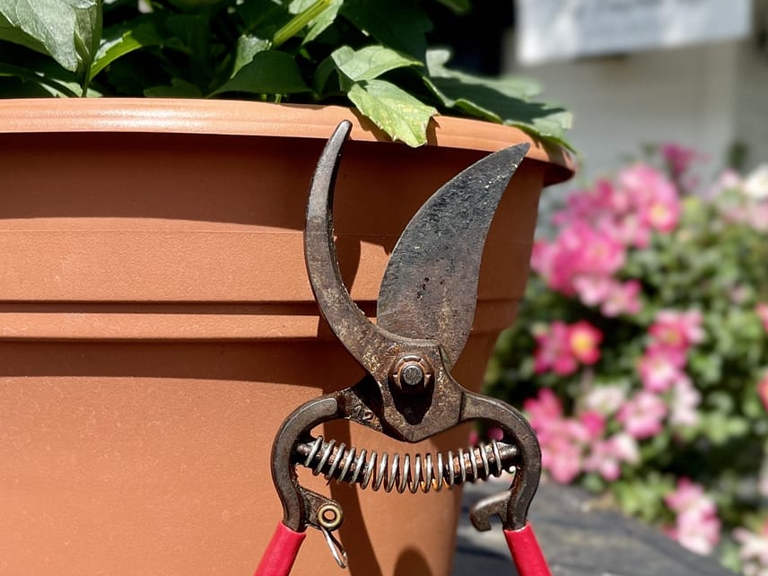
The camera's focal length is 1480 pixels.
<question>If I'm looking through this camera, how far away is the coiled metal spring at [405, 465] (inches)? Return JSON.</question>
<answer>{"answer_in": 17.5}</answer>
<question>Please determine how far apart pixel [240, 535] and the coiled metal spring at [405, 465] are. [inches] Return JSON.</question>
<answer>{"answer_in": 2.3}</answer>
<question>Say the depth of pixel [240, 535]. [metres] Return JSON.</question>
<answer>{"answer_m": 0.462}</answer>
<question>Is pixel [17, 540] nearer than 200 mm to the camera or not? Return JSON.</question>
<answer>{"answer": false}</answer>
